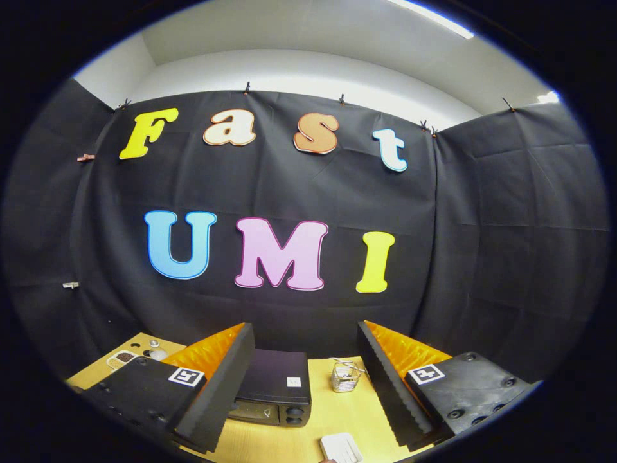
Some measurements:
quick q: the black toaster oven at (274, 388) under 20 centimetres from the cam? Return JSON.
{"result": false}
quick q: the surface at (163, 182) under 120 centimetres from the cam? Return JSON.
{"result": true}
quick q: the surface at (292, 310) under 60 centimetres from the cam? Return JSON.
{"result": false}
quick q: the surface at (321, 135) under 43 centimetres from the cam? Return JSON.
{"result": false}
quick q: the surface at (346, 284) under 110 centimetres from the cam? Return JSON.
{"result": true}
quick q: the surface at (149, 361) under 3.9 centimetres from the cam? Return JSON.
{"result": false}
